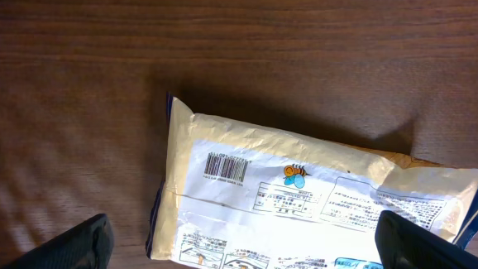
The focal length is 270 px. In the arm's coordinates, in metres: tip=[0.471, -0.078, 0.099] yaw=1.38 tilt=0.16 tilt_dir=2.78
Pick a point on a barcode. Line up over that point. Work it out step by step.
Barcode: pixel (224, 165)
Where the gripper would land: (242, 153)
Offset right in the picture ≈ -0.011 m
Offset up in the picture ≈ -0.008 m
Picture right, in the arm's axes = (cos(yaw), sin(yaw)) = (cos(1.38), sin(1.38)) = (0.190, 0.982)
Picture up, in the arm's axes = (-sin(yaw), cos(yaw)) = (-0.982, 0.190)
Move = offset right × picture right + offset up × picture up = -0.011 × (0.190, 0.982) + (-0.008) × (-0.982, 0.190) = (0.006, -0.012) m
New position = tip + move = (0.471, -0.078) + (0.006, -0.012) = (0.477, -0.090) m
Distance to move = √(0.006² + (-0.012)²) = 0.013 m
Already lined up (within 0.02 m)? 0.013 < 0.02, so yes
